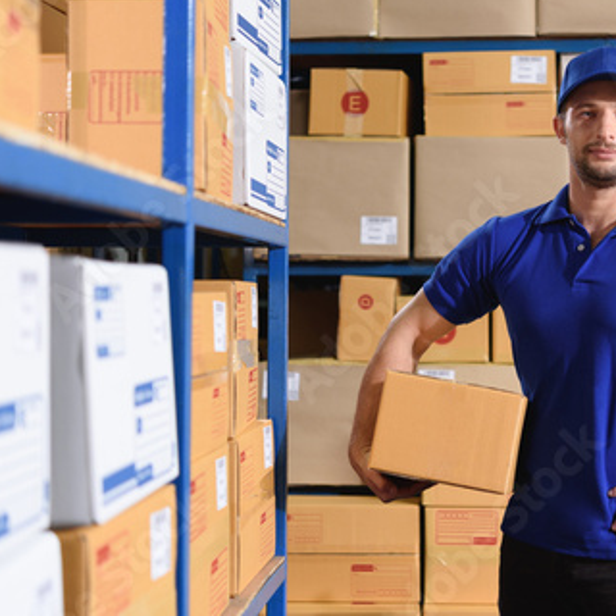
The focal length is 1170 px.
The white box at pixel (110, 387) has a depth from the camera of 1.5 metres.
